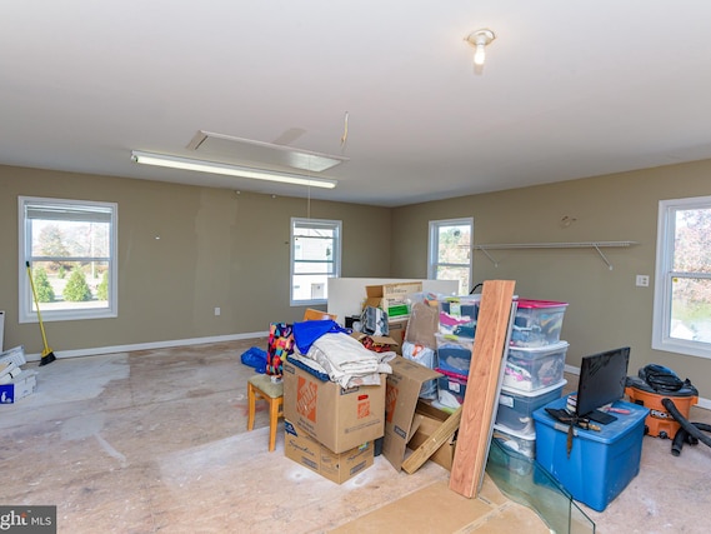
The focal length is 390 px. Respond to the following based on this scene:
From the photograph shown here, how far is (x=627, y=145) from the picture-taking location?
10.8ft

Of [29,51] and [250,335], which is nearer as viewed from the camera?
[29,51]

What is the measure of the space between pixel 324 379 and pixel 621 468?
6.07 feet

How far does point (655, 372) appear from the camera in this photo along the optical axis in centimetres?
313

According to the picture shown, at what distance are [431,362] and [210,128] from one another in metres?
2.53

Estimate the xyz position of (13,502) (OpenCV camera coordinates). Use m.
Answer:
(-1.92, 1.32, 2.27)

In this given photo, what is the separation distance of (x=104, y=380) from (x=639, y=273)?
19.2 ft

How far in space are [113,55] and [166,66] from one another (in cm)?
24

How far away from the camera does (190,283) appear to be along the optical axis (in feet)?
19.3

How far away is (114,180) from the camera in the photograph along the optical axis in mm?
5312

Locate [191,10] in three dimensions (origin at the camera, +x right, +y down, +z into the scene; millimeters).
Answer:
(-672, -1055, 1640)

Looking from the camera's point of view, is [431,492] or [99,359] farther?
[99,359]

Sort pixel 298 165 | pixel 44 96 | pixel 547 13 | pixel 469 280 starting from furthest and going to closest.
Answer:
pixel 469 280 > pixel 298 165 > pixel 44 96 > pixel 547 13

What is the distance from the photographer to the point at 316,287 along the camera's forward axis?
7.09 m

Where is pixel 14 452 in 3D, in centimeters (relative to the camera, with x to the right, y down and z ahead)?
(-237, 129, 281)

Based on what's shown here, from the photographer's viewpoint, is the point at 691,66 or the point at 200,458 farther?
the point at 200,458

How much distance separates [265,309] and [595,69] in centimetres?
557

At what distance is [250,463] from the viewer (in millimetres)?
2679

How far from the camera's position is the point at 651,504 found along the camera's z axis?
2233mm

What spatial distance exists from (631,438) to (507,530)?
0.98 meters

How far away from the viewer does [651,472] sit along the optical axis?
2571 mm

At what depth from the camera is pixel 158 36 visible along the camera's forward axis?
1.85m

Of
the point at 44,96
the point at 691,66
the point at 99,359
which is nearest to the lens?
the point at 691,66
